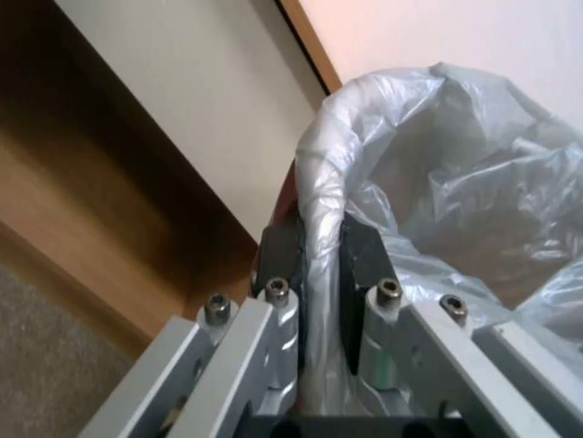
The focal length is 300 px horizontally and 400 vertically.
how much further is the spot at (518, 76) than the spot at (323, 297) from the cam
Measure in inches. 19.8 in
From the camera's point of view, is the spot at (98, 391) more than 8.6 in away? Yes or no? yes
From this vantage point, how far off is the spot at (226, 97) in inches? 11.1 in
From this vantage point, how far off is the spot at (68, 349) in inches? 16.0 in
